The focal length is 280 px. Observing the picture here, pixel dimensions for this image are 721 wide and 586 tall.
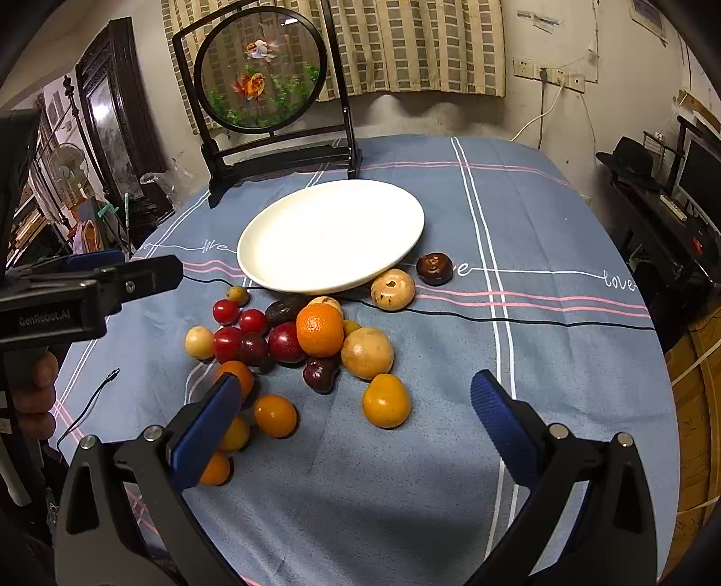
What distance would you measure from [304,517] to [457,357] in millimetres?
189

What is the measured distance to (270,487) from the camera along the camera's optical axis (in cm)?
17.7

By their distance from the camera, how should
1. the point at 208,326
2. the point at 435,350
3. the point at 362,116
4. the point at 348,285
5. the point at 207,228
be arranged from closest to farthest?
the point at 435,350 < the point at 348,285 < the point at 208,326 < the point at 207,228 < the point at 362,116

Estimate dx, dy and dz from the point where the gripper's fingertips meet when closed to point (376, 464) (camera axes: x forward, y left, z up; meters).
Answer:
(0.055, -0.014, -0.094)

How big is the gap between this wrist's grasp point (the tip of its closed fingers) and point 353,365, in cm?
9.8

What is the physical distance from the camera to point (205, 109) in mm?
449

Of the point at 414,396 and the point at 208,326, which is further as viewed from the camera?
the point at 208,326

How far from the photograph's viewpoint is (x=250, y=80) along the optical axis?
412 mm

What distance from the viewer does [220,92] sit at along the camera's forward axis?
0.427 m

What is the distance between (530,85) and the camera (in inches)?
27.42

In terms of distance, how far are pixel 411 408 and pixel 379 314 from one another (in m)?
0.106

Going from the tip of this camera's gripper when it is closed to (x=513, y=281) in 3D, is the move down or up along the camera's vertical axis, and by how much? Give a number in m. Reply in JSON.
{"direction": "up", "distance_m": 0.050}

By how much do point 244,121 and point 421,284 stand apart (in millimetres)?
520

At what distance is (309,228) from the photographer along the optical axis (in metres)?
0.406

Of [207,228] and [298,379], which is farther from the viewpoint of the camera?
[207,228]

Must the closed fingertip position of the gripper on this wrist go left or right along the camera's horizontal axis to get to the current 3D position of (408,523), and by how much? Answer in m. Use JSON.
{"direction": "right", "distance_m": 0.036}

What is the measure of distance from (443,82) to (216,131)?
3.724ft

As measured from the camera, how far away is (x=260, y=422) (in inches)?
7.86

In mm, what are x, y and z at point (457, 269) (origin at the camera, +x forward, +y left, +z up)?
(310, -117, 29)

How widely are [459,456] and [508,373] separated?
0.285 feet

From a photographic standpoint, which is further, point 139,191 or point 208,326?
point 139,191

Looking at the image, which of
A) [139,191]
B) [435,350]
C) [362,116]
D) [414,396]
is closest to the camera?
[414,396]

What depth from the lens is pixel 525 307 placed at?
0.252 metres

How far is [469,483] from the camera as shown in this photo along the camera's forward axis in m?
0.159

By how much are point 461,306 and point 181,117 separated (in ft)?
5.549

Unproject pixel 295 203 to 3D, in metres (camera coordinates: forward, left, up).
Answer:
(0.439, 0.103, 0.153)

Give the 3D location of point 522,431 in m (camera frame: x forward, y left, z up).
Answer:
(0.066, -0.050, -0.042)
